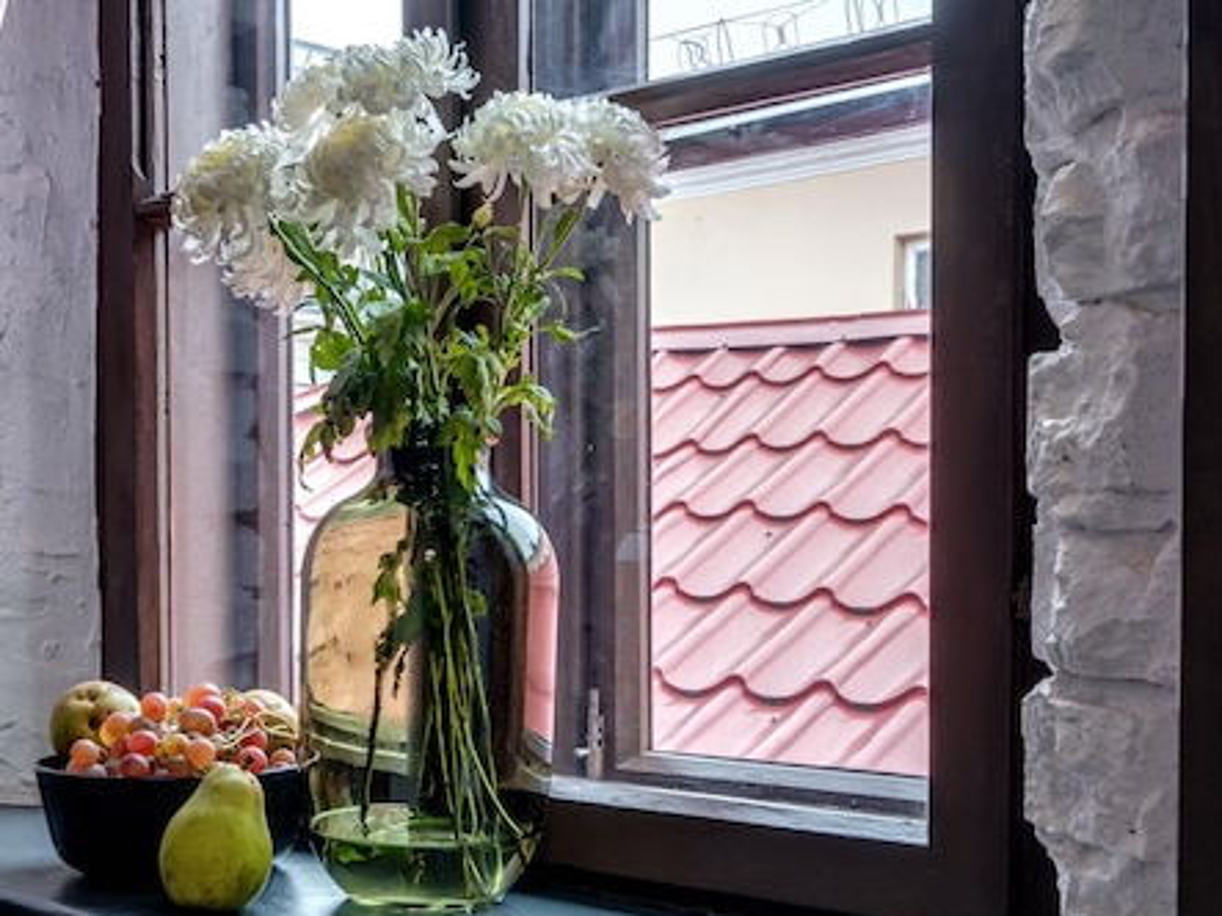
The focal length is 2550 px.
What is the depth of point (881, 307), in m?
1.669
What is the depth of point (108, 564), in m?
2.174
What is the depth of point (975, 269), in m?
1.544
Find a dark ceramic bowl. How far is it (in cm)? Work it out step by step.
Pixel: (142, 818)
Opposite edges: (48, 826), (304, 807)
Size in pixels = sqrt((304 - 48)^2 + (826 - 807)^2) = 257 px
True size: about 18.2 cm
Depth = focal length * true size / size in pixels = 2550 * 18.2 / 257 = 180.6 cm
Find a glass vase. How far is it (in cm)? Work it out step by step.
Pixel: (428, 685)
Opposite edges: (428, 448), (428, 906)
Size in pixels = 906 - 448 = 458 px
True size: about 30.1 cm
Depth = focal length * true size / size in pixels = 2550 * 30.1 / 458 = 167.6 cm
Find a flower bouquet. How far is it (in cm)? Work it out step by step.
Pixel: (423, 429)
Opposite edges: (406, 40), (431, 900)
Size in pixels = sqrt((431 - 406)^2 + (900 - 40)^2) = 860 px
True size: about 56.3 cm
Depth = focal length * true size / size in pixels = 2550 * 56.3 / 860 = 166.9 cm
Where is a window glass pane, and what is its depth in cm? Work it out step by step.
Pixel: (793, 434)
Opposite edges: (787, 760), (804, 97)
Size in pixels = sqrt((804 - 787)^2 + (760 - 97)^2) = 663 px
True size: about 44.8 cm
Depth = focal length * true size / size in pixels = 2550 * 44.8 / 663 = 172.3 cm
